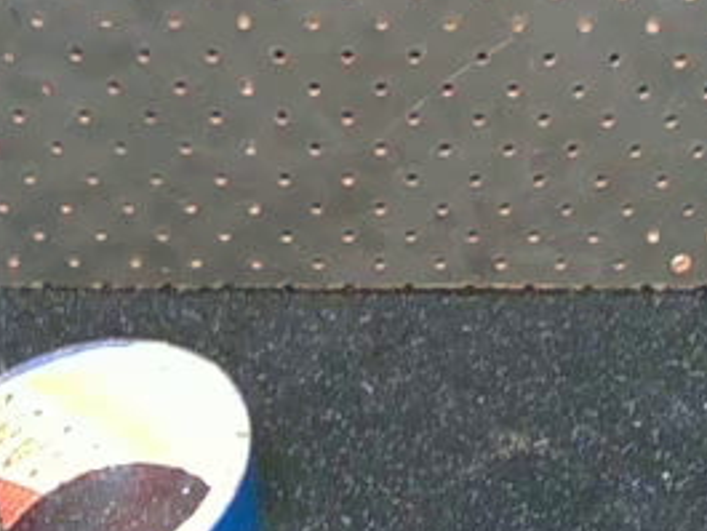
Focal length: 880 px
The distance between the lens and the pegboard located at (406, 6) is 31.6 centimetres.
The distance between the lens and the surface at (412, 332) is 35.4 centimetres.
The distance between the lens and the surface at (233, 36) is 32.5 centimetres.
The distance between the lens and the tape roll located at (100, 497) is 28.7 centimetres.
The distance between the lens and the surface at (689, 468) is 29.2 centimetres.
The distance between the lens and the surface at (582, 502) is 28.2 centimetres.
